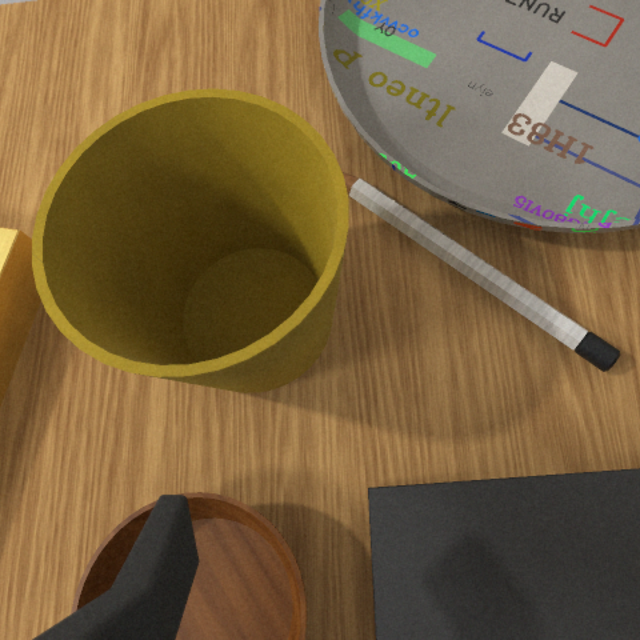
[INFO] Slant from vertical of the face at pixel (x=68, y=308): 11°
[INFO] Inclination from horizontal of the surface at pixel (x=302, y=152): 80°
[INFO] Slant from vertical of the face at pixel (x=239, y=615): 90°
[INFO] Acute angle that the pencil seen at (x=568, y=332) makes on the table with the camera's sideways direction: 41°
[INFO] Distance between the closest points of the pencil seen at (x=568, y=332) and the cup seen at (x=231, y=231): 3.0 cm
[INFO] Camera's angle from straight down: 21°
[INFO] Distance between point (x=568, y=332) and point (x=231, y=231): 12.9 cm
